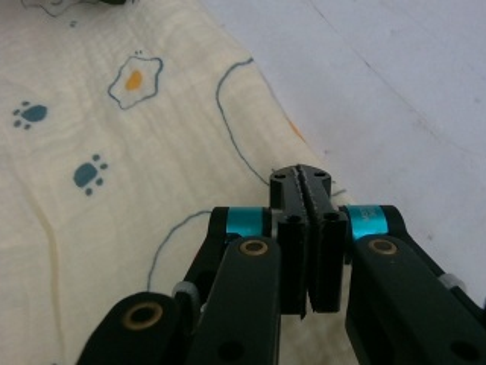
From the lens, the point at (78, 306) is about 12.4 cm away.
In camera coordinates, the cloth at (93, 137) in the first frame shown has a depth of 15.5 cm.
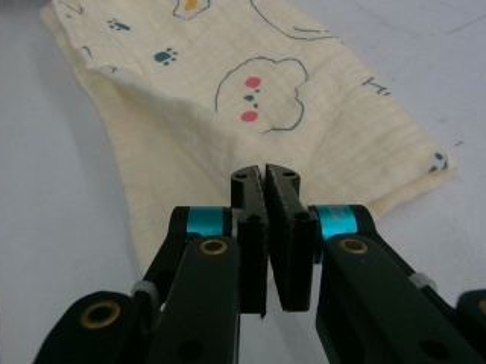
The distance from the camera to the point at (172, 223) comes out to 8.5 cm.
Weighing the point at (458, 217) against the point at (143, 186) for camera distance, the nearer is the point at (458, 217).
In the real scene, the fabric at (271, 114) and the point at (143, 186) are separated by 7.4 cm, point to point.
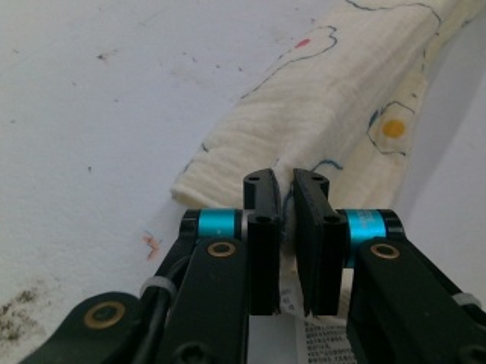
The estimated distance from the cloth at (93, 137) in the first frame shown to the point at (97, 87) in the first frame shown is 3.0 cm.
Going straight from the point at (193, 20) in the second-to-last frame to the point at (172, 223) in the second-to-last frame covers 18.0 cm.
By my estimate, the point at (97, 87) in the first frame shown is 16.8 cm from the camera.
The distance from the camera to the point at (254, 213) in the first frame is 8.6 cm.
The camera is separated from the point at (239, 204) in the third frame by 11.9 cm.
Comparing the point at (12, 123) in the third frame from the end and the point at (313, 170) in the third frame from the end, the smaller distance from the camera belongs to the point at (313, 170) in the third frame from the end.
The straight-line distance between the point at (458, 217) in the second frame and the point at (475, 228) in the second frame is 0.7 cm.
